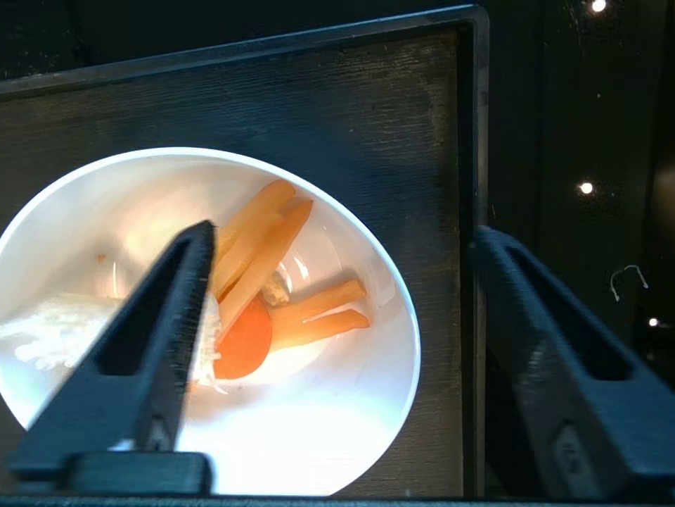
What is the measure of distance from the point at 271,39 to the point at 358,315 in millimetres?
87

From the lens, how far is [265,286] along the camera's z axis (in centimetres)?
15.3

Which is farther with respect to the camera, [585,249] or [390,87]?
[585,249]

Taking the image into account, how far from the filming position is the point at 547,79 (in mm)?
146

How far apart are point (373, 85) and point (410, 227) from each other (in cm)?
4.7

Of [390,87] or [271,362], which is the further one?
[271,362]

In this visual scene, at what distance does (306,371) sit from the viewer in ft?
0.526

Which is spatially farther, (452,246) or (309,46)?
(452,246)

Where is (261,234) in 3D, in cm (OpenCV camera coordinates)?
(-2.5, -0.6, 14.4)

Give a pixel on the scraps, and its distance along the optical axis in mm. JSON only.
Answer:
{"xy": [273, 289], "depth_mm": 154}

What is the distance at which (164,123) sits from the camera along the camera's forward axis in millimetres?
137

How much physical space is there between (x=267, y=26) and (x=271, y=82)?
0.049ft

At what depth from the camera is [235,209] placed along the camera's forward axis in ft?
0.489

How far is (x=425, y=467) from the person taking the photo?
19.5cm

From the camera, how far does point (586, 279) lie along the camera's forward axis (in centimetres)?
17.3

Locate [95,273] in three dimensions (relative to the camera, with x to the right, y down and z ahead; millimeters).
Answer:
(-80, 7, 143)

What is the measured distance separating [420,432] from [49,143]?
173 mm

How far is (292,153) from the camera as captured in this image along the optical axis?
5.60 inches
